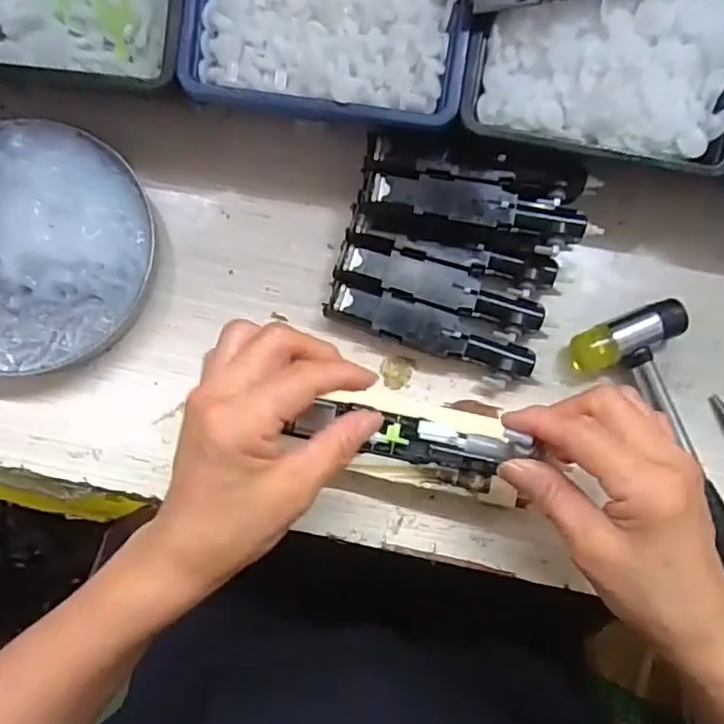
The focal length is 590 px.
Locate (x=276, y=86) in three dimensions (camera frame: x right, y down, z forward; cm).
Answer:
(-4.4, -14.1, 31.9)

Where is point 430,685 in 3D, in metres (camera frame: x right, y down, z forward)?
(0.046, 0.219, 0.381)

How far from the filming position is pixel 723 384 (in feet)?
1.115

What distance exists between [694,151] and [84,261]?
33.2cm

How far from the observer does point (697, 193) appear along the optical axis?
1.194 ft

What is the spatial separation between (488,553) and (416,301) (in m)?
0.147

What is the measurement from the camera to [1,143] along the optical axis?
0.349 metres

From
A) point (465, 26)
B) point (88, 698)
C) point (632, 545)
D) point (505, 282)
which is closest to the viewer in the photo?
point (632, 545)

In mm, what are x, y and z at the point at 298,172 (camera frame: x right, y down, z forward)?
(-39, -115, 373)

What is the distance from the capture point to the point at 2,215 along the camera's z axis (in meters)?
0.336

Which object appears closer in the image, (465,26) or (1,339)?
(465,26)

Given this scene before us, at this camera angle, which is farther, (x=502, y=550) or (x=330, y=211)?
(x=330, y=211)

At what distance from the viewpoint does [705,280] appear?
1.162 ft

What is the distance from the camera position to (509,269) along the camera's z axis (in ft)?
1.104

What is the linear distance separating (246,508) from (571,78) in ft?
0.880

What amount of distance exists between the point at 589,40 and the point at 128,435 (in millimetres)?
322

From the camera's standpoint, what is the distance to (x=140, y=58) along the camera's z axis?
1.175 feet

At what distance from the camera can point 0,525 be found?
2.688 ft

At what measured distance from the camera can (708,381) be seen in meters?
0.342

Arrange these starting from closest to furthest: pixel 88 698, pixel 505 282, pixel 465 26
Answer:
pixel 88 698
pixel 465 26
pixel 505 282

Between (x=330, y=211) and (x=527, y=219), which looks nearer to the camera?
(x=527, y=219)

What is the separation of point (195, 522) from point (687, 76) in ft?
1.061

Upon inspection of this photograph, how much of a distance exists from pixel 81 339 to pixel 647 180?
1.143 feet
